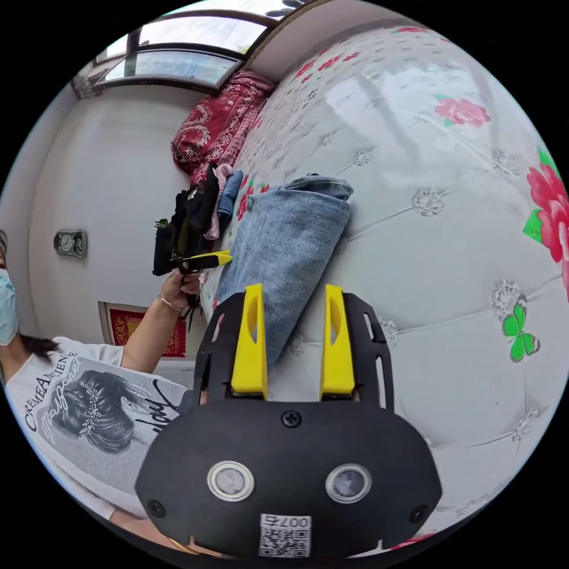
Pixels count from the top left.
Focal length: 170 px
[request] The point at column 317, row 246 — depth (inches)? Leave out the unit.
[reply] 6.0
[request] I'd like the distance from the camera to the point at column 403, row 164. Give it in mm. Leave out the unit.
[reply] 109
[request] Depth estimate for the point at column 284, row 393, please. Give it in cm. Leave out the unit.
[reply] 20.3
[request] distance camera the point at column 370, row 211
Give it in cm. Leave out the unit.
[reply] 14.1
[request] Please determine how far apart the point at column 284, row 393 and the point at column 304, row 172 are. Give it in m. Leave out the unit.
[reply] 0.346
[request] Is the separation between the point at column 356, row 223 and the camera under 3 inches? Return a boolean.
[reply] false
